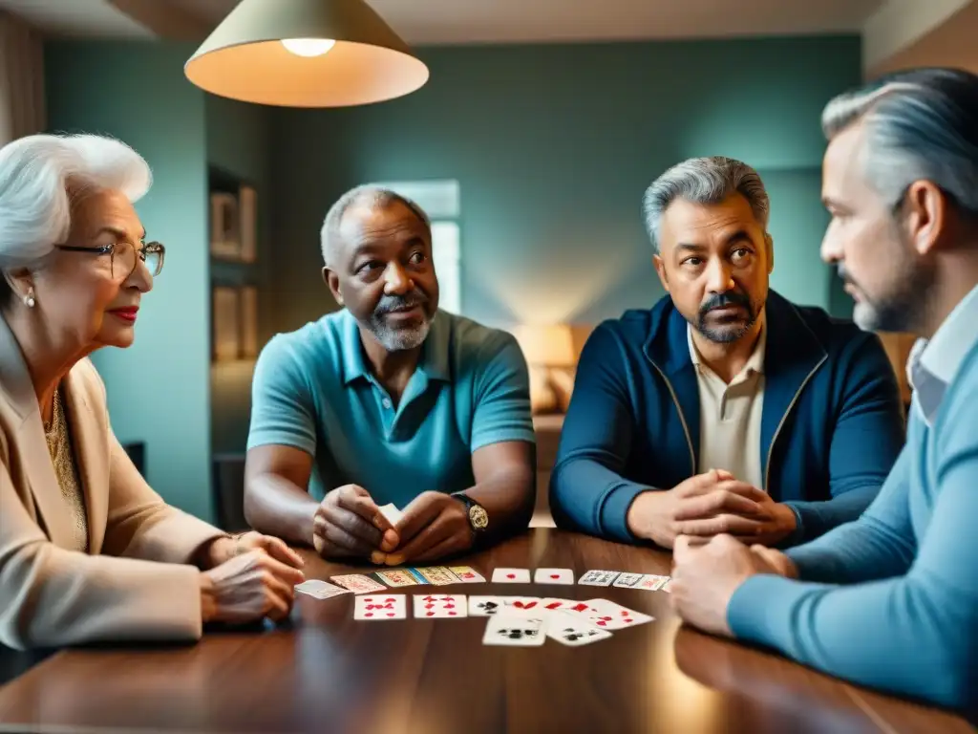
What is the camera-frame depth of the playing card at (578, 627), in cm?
121.7
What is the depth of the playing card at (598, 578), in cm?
149.0
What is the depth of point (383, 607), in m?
1.327
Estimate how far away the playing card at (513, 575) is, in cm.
150.6
